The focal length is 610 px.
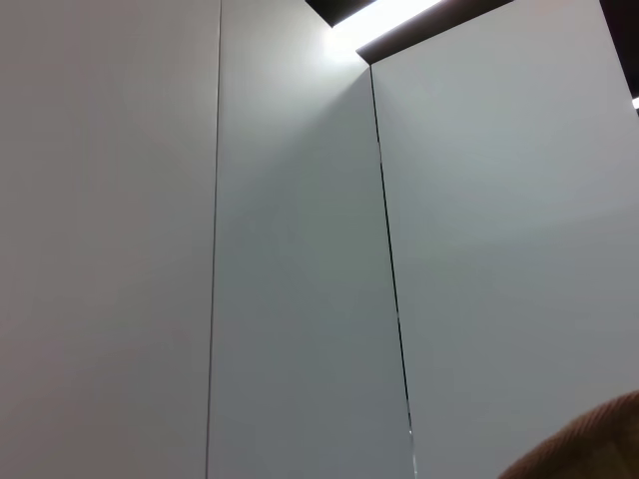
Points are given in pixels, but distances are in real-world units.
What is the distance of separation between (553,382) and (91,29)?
0.703 meters

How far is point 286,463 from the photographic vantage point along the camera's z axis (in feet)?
2.166

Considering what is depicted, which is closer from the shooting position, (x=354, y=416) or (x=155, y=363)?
(x=155, y=363)

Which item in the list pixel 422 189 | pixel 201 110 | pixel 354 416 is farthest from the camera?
pixel 422 189

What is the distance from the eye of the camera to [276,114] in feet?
2.775

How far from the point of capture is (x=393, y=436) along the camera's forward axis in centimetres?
87.4

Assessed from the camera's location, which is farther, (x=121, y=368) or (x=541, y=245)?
(x=541, y=245)

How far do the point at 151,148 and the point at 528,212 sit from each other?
1.852ft

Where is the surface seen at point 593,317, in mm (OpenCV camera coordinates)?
(372, 100, 813)

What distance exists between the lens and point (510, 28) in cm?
101.2

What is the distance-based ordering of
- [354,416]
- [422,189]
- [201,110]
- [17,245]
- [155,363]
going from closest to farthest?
[17,245]
[155,363]
[201,110]
[354,416]
[422,189]

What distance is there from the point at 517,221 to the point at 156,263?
56.5 centimetres

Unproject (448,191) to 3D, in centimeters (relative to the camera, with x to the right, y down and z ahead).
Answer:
(22.3, -8.4, 99.8)

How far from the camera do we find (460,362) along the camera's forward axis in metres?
0.904

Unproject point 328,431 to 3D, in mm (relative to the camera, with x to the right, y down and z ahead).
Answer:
(20, 231, 744)

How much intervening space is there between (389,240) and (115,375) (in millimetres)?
624

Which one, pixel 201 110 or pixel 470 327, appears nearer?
pixel 201 110

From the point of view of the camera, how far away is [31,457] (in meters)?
0.434

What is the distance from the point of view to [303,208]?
32.93 inches

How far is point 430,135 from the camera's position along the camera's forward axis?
105.2 centimetres

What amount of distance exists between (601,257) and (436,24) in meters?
2.260

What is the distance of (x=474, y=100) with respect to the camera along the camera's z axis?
101.8 cm

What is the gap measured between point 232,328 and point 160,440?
5.82 inches
